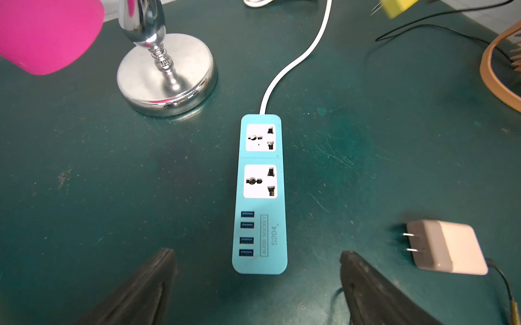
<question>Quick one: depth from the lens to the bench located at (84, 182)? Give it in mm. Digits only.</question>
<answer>217</answer>
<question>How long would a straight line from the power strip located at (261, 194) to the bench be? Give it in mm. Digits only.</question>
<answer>214</answer>
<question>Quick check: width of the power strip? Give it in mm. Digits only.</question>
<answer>47</answer>
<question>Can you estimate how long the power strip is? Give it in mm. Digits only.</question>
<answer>152</answer>
